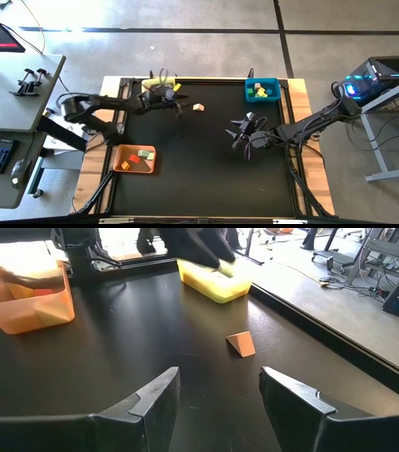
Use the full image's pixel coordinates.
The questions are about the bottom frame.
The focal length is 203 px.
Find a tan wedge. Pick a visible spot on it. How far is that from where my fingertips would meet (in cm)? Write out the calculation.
Where the fingertips would meet: at (223, 374), depth ≈ 10.9 cm
Tan wedge: at (241, 344), depth ≈ 35.5 cm
Ahead = object depth − fingertip depth = 35.5 − 10.9 = 24.6 cm
Right of the fingertips ≈ 5.6 cm
Down from the fingertips ≈ -1.1 cm
Distance = √(ahead² + right² + down²) = √(24.6² + 5.6² + (-1.1)²) = 25.3 cm
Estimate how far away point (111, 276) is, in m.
0.557
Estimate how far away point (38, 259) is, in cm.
51.1
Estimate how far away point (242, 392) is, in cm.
30.0
